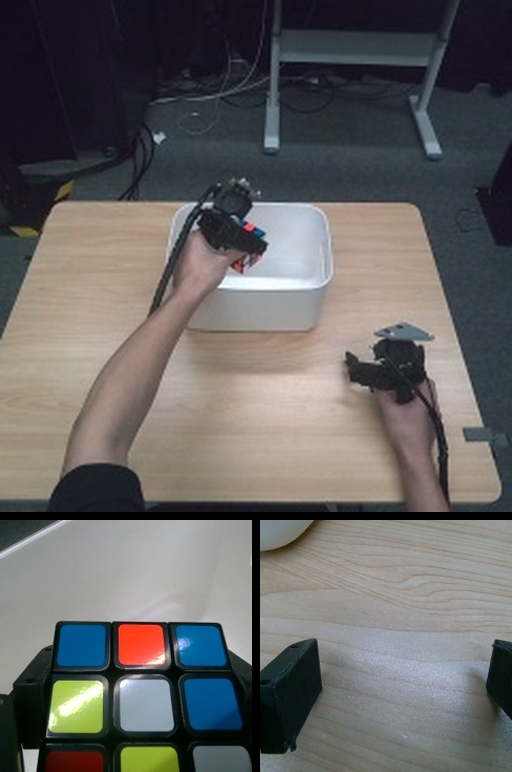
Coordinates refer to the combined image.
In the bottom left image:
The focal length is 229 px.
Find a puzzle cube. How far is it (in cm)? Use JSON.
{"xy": [141, 698], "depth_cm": 7.0}
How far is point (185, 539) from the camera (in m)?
0.17
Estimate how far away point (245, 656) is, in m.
0.22
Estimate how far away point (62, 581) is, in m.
0.13
